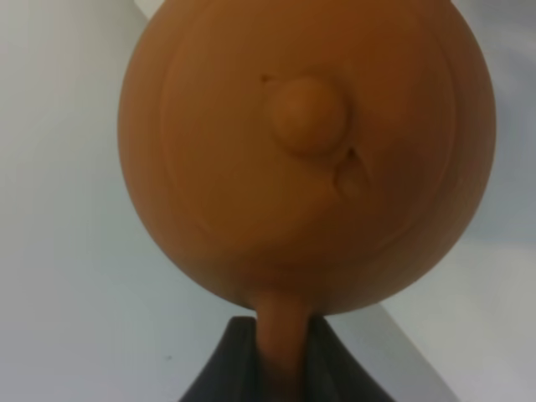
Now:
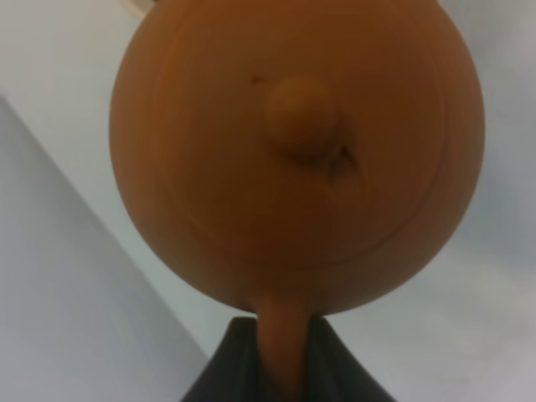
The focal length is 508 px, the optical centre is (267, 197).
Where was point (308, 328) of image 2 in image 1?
on the gripper
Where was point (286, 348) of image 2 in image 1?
moved
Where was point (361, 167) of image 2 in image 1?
moved
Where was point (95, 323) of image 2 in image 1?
hidden
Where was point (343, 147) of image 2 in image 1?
moved
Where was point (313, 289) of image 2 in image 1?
moved
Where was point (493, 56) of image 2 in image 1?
out of view
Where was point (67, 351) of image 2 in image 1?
hidden
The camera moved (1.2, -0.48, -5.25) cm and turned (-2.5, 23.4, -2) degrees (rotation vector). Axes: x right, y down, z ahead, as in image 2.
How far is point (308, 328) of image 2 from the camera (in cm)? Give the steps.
Match in image 1: it moves with the camera, so can't triangulate
Estimated depth ≈ 9.6 cm
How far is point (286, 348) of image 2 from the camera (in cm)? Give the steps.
Match in image 1: it moved, so can't triangulate
Estimated depth ≈ 9.3 cm
